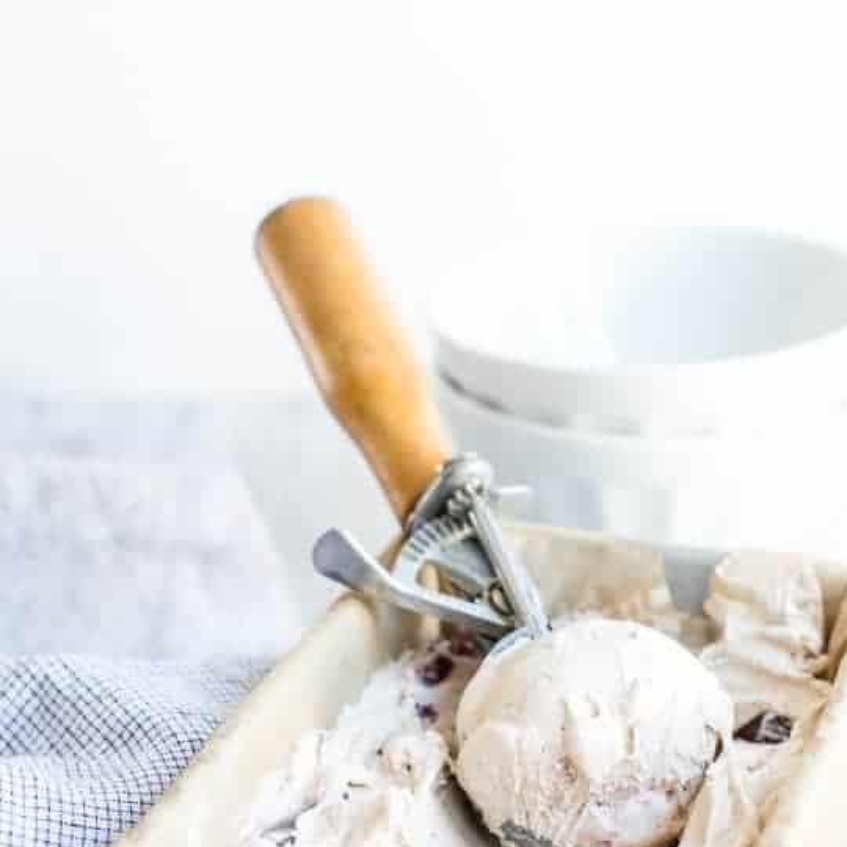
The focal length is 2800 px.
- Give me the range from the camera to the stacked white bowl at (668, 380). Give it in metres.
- 0.764m.
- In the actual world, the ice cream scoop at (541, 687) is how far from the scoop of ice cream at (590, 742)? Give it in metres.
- 0.018m.
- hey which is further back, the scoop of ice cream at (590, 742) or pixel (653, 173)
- Pixel (653, 173).
